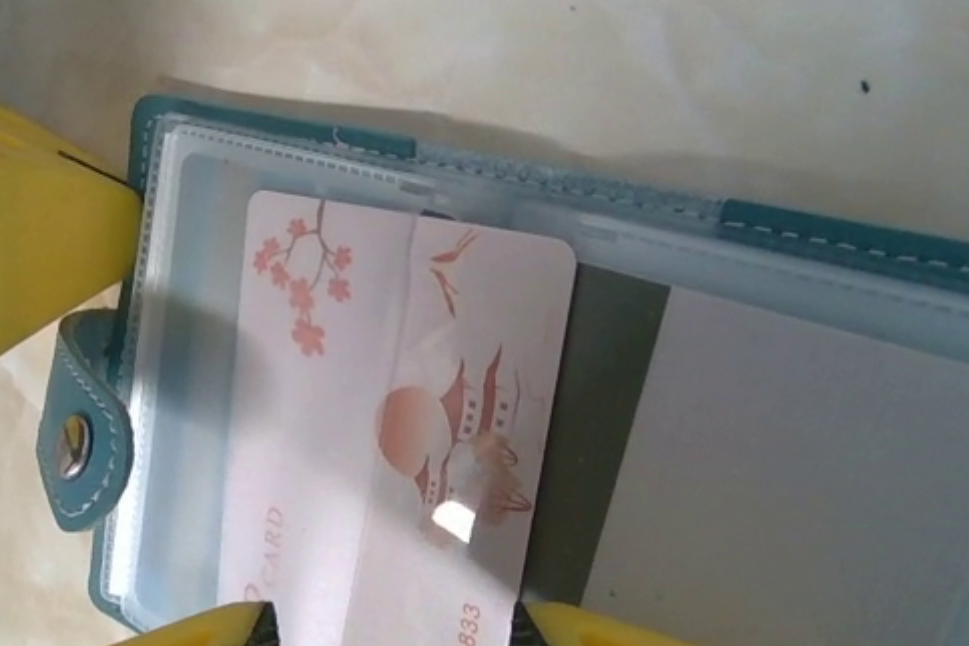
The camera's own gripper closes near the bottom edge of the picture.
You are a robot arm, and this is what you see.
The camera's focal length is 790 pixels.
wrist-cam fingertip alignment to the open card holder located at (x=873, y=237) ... 5.5 centimetres to the right, then 4.4 centimetres up
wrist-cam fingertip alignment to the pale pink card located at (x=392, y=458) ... 0.0 centimetres to the left, then 0.5 centimetres up
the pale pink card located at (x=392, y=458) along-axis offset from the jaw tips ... 3.2 centimetres
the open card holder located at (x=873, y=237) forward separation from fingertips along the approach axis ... 1.8 centimetres
